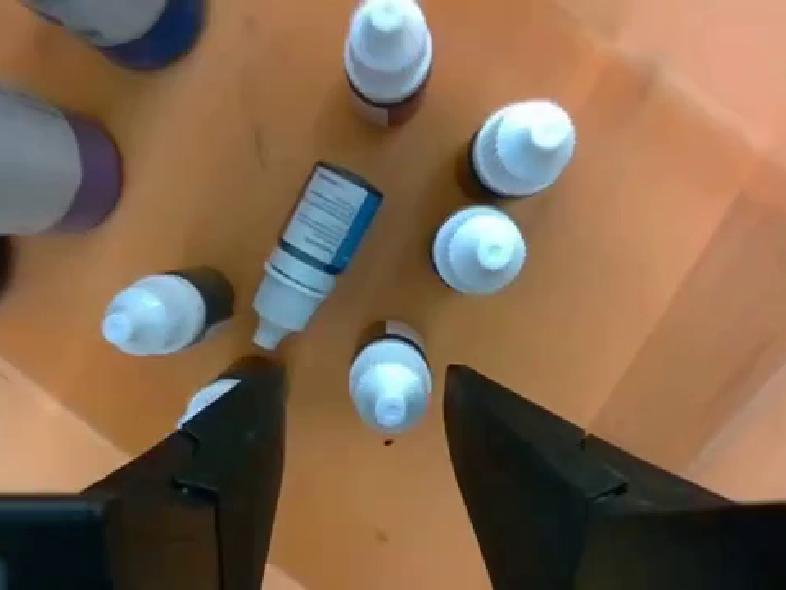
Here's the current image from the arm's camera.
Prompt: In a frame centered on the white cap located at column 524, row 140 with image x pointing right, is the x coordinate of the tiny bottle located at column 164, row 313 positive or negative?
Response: negative

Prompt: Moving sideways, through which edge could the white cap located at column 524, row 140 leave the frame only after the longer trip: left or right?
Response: left

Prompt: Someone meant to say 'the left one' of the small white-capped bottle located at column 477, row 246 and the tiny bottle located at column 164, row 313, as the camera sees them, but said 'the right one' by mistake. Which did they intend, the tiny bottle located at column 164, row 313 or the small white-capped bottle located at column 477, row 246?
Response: the tiny bottle

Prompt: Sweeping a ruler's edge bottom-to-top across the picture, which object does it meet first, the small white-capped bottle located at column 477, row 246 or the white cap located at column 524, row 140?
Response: the small white-capped bottle

